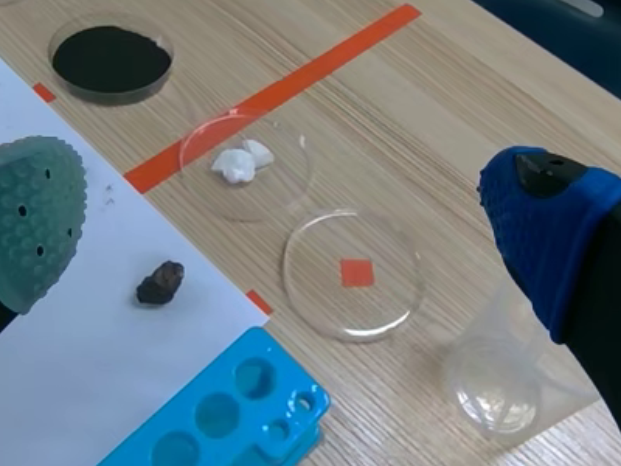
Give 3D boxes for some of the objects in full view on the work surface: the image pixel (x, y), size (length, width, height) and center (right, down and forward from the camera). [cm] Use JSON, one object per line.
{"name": "clear petri dish", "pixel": [497, 389], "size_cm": [5.6, 1.4, 8.3], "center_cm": [9.5, 8.4, 32.8]}

